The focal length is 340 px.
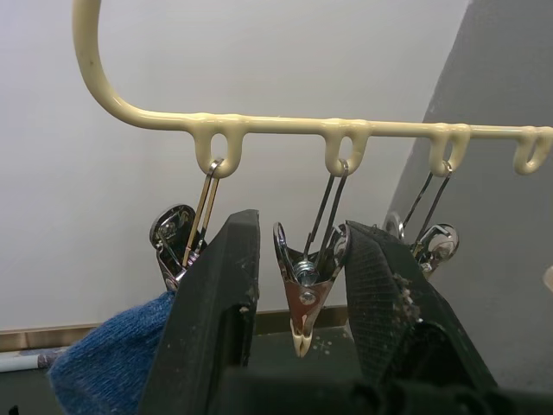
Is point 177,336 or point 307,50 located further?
point 307,50

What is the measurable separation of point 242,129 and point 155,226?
1.91 inches

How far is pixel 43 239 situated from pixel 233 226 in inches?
27.66

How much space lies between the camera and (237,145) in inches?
4.96

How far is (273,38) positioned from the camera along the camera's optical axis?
0.552 metres

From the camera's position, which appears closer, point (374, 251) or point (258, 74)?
point (374, 251)

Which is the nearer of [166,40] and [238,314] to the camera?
[238,314]

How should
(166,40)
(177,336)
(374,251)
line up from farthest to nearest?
(166,40) > (374,251) > (177,336)

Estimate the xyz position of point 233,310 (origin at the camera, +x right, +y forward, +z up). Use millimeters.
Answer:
(-8, 63, -19)

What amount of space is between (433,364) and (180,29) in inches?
22.11

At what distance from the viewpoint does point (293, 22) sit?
549 mm

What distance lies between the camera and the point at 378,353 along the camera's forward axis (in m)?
0.070

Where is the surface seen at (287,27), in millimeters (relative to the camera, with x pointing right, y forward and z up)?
(17, 549, 293)

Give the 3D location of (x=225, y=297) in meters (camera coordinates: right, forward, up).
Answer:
(-0.010, 0.064, -0.017)

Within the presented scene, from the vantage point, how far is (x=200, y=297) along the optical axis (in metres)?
0.065

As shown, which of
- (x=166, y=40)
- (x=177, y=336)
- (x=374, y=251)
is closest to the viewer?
(x=177, y=336)

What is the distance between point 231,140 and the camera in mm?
125

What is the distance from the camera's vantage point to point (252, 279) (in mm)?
69

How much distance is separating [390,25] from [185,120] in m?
0.617

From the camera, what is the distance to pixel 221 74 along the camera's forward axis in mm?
557

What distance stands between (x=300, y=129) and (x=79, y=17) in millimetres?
83

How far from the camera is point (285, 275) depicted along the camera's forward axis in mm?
133

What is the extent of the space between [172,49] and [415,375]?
562 mm
